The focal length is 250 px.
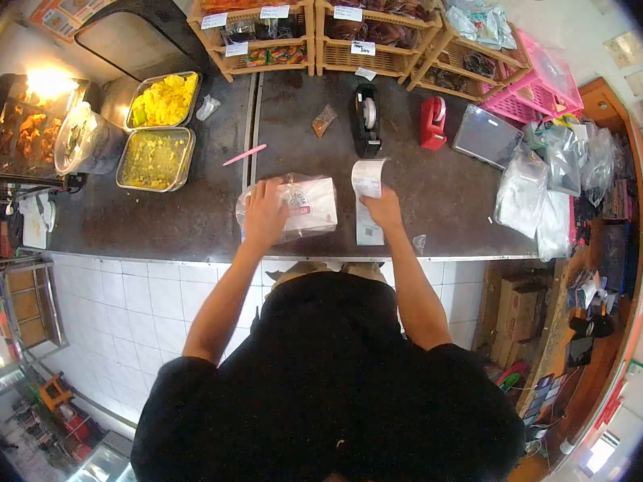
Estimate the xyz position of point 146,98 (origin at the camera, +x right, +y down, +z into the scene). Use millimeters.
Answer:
(-607, -498, 592)

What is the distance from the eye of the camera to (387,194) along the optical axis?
0.547 metres

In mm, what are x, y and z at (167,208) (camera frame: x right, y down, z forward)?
(-493, -103, 678)

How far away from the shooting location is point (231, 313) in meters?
0.418

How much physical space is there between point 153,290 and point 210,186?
52.85 inches

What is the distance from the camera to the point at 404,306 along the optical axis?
44.2cm

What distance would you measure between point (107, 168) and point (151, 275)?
1.123 m

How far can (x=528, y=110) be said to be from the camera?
0.677 metres

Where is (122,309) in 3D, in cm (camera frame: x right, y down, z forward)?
(-160.5, 55.7, 146.0)

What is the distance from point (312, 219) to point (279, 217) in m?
0.081

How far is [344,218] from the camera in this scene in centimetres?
69.8

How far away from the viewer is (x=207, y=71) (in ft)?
2.090

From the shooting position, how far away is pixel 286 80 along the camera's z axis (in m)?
0.666

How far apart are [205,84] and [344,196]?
0.606 metres

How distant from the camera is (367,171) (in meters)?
0.562

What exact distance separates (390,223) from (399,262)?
9.0 cm

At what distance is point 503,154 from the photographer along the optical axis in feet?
2.163

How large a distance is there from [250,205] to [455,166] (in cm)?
64.5
